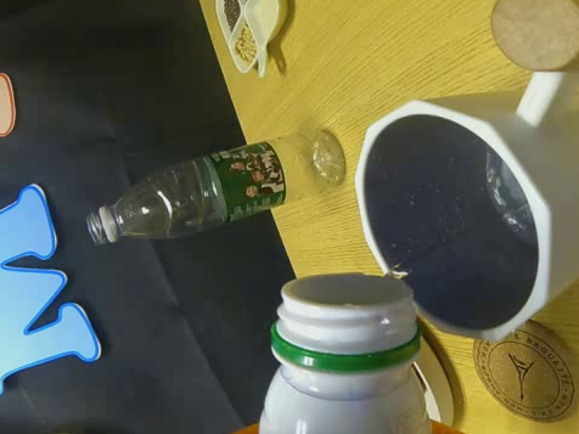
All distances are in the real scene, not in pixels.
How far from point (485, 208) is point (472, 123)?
77 mm

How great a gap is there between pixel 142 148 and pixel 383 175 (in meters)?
0.632

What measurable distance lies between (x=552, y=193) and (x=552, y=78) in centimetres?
3.1

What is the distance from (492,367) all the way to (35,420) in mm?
714

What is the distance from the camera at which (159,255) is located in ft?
2.066

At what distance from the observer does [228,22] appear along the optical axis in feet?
1.590

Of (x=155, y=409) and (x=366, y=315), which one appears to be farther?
(x=155, y=409)

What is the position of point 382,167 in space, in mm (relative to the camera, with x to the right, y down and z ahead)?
(30, -20, 130)

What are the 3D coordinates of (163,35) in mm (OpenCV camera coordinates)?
(-281, -450, 745)

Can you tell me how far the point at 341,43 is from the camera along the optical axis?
28.8 centimetres

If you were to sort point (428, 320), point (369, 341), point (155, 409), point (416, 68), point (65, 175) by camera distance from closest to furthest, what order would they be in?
point (369, 341) < point (428, 320) < point (416, 68) < point (155, 409) < point (65, 175)

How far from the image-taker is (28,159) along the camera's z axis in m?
0.625

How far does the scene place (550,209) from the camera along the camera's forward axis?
6.8 cm

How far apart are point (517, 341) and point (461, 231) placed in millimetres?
117

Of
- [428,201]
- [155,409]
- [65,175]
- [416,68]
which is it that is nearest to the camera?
[428,201]

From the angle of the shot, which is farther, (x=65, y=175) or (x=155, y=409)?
(x=65, y=175)

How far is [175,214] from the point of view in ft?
0.972

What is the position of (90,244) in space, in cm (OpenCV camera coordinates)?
(-33.7, 4.2, 61.3)

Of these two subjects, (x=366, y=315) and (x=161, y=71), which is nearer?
(x=366, y=315)

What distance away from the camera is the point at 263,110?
493 millimetres

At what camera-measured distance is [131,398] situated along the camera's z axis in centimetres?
55.4

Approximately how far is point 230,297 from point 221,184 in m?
0.374

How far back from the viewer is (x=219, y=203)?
30.4cm
